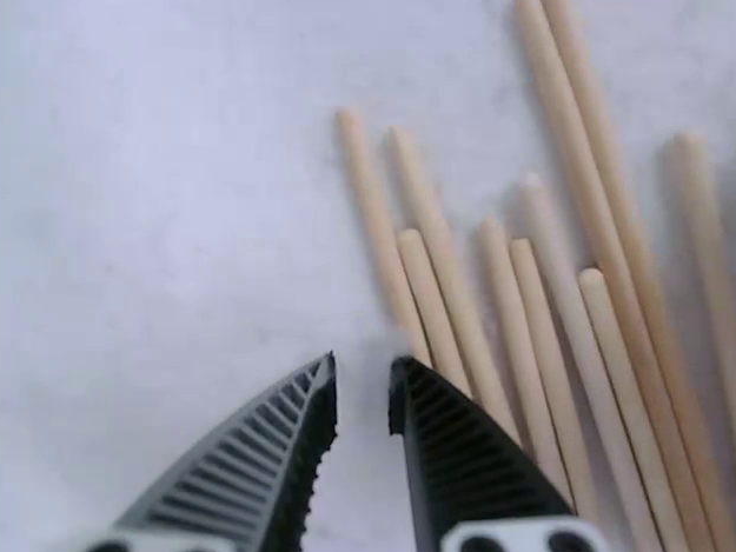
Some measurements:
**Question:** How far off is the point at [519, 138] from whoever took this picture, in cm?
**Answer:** I'd say 11.6cm.

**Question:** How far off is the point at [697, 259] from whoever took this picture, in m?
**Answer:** Estimated at 0.118m.

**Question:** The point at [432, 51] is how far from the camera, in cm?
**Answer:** About 11.4cm.

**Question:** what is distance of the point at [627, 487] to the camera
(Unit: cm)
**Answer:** 12.7cm from the camera.

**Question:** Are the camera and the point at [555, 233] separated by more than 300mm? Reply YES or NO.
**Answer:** NO

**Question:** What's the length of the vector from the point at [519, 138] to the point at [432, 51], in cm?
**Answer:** They're about 2.6cm apart.

